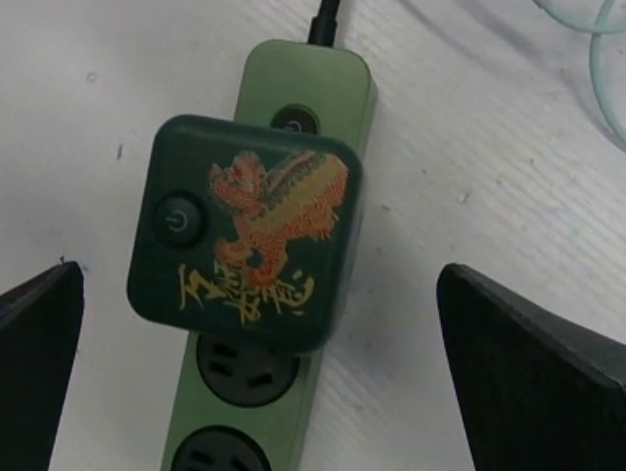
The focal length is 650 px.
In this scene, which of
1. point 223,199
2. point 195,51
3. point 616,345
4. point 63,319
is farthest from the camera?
point 195,51

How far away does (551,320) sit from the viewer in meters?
0.110

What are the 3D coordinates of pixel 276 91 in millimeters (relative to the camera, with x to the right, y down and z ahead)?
(-13, -50, 223)

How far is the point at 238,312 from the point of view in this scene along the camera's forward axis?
0.538 ft

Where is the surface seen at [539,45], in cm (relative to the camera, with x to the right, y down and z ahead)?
(8.2, -6.9, 23.7)

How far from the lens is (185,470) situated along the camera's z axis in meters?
0.228

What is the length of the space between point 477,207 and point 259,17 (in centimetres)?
11.3

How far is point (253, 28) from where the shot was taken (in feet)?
0.833

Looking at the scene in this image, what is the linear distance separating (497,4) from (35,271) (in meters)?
0.216

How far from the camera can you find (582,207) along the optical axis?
0.237 m

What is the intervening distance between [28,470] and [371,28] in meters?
0.194

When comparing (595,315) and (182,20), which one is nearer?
(595,315)

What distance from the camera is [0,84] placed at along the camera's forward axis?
272 millimetres

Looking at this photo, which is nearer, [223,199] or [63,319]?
[63,319]

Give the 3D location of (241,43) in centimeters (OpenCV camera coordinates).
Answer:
(-2.9, -7.7, 25.5)

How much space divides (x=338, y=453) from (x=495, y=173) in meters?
0.121

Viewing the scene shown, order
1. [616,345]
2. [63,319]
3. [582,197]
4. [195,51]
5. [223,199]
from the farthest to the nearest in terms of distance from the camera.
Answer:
[195,51], [582,197], [223,199], [63,319], [616,345]

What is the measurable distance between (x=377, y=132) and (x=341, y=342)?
0.267 feet

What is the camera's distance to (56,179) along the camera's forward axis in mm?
269

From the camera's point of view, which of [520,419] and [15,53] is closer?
[520,419]

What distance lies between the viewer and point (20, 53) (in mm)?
270

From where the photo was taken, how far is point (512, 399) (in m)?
0.109

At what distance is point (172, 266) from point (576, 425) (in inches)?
4.23
